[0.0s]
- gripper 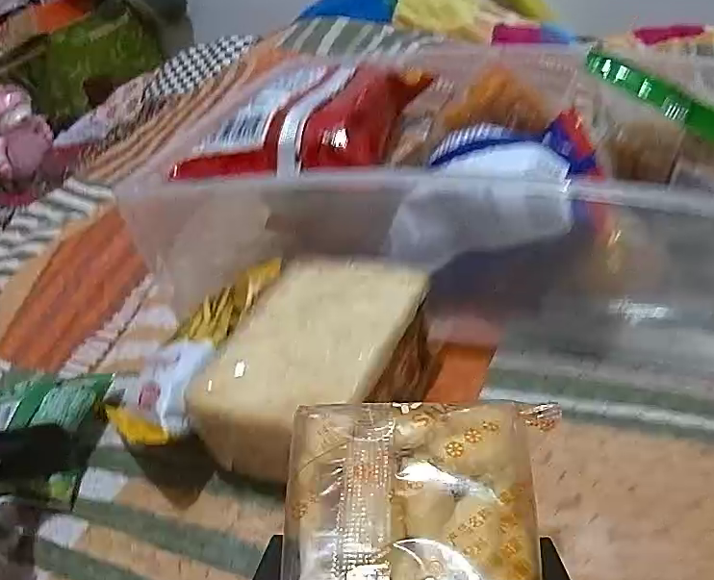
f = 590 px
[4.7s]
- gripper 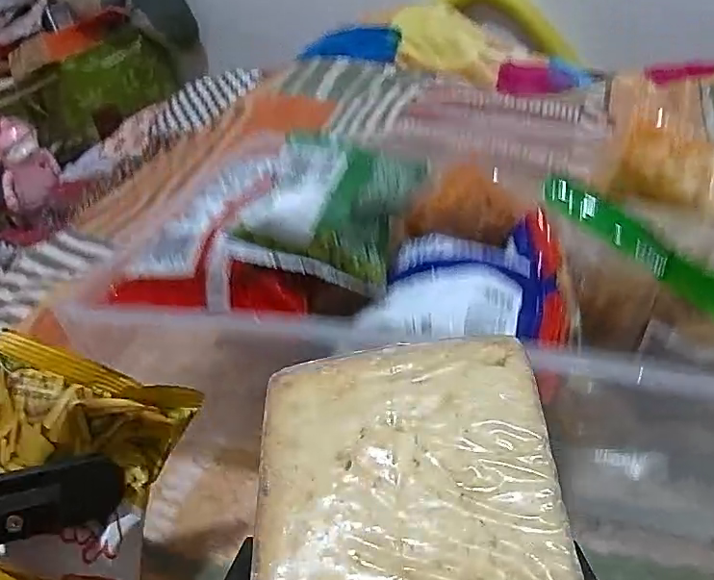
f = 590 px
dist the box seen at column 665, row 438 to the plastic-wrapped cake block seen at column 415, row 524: 8.8 cm.
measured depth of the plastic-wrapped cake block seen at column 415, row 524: 8.8 cm.
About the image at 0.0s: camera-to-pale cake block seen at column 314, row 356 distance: 17.8 cm.
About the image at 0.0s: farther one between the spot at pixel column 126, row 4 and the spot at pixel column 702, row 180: The spot at pixel column 126, row 4.
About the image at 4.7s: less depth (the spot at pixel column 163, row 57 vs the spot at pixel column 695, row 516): The spot at pixel column 695, row 516.
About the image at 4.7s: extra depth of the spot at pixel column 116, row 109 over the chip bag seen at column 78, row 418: 118.1 cm.
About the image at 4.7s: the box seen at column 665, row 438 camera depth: 13.8 cm.
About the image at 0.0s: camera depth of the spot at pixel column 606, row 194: 16.0 cm.
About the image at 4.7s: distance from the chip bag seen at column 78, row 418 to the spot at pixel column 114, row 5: 179.3 cm.
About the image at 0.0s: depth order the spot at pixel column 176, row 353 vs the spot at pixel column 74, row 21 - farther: The spot at pixel column 74, row 21.
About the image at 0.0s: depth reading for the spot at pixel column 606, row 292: 18.5 cm.
